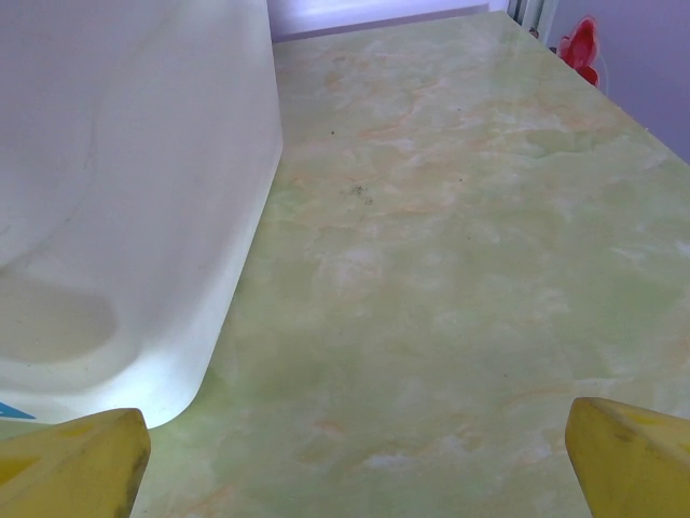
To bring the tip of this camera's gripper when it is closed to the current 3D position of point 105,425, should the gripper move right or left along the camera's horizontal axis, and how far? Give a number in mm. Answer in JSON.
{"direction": "left", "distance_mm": 49}

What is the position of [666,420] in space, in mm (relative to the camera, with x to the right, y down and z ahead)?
(59, 30, 78)

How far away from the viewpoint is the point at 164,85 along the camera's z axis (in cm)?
11.7

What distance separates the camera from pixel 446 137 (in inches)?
10.58

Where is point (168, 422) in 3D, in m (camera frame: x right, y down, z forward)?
(-0.068, 0.062, 0.158)

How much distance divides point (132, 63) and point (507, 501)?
0.168m

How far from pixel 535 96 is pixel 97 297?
0.987ft

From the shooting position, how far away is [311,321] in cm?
18.5

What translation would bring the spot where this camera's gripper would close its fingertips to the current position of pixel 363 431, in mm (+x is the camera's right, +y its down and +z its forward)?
(4, 26, 60)

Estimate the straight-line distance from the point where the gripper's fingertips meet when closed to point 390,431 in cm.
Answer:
6.7

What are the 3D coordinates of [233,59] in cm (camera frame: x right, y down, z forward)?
(-4.6, -8.0, 16.7)

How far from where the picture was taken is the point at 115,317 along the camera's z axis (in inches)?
4.24

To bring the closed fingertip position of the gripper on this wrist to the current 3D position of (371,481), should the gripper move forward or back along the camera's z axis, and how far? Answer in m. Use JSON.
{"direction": "forward", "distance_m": 0.049}

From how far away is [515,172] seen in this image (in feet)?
0.795

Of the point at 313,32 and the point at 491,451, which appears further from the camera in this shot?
the point at 313,32

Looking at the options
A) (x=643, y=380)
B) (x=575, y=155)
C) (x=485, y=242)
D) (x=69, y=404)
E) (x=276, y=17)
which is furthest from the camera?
(x=276, y=17)

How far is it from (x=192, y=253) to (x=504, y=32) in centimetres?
35.6

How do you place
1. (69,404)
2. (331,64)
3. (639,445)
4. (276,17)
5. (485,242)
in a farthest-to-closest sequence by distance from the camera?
(276,17) → (331,64) → (485,242) → (69,404) → (639,445)

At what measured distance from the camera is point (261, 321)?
187 millimetres

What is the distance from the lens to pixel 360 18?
1.328ft

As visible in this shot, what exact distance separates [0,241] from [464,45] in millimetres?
369

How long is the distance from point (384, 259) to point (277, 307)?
0.056 metres

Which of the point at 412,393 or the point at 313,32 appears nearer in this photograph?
the point at 412,393

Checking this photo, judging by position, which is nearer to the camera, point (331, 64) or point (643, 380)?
point (643, 380)

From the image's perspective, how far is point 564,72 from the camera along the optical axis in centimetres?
31.6

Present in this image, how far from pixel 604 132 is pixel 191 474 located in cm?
29.2

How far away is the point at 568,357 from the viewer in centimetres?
16.7
